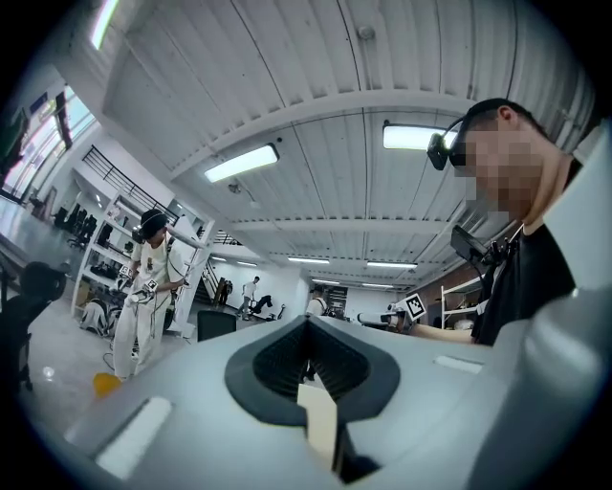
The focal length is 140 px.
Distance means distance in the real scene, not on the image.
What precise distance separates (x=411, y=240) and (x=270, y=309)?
17.031 ft

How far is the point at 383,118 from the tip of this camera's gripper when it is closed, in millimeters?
1692

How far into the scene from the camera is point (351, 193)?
79.91 inches

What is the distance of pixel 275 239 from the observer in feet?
13.724

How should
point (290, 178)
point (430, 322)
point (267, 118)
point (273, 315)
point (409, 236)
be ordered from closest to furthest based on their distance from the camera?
1. point (267, 118)
2. point (290, 178)
3. point (409, 236)
4. point (430, 322)
5. point (273, 315)

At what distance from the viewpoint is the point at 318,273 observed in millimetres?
6104

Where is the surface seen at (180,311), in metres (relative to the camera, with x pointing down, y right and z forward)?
(1.373, -2.538, 2.240)

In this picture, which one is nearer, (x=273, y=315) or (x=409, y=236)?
(x=409, y=236)

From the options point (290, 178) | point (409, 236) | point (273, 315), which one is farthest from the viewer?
point (273, 315)

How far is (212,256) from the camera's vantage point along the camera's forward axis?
665.6cm

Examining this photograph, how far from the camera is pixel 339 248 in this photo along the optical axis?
12.544 ft

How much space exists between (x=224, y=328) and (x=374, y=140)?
2.502 m

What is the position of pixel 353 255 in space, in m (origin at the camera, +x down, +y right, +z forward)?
(0.317, 1.402, 4.076)

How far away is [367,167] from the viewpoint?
1558 millimetres

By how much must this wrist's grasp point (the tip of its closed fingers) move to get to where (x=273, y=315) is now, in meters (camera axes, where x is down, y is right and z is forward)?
(2.670, -1.232, 5.020)

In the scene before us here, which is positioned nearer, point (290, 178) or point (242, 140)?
point (242, 140)

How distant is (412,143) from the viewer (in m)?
0.854

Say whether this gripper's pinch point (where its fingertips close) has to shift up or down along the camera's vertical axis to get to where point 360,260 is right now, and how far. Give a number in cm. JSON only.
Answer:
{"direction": "down", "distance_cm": 45.8}

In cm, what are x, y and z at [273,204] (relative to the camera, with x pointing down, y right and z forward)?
(-76.0, -61.1, 266.6)

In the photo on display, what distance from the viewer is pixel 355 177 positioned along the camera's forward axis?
1.751m

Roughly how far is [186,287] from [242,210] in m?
1.970

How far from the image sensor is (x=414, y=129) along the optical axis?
75.8cm

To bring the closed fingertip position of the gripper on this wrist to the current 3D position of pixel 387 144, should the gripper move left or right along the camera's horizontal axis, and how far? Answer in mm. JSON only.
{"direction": "right", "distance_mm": 661}

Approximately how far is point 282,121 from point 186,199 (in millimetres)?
2747

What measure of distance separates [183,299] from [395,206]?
14.176 feet

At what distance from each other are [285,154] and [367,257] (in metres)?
3.524

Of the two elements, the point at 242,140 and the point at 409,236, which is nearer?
the point at 242,140
